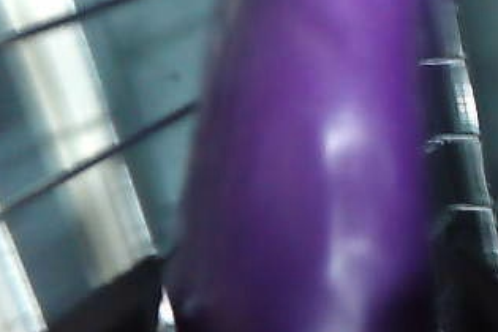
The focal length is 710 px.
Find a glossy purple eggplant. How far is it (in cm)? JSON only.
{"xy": [313, 188], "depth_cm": 9.3}
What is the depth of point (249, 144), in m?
0.10
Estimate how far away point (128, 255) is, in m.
0.21
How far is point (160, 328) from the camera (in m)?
0.14
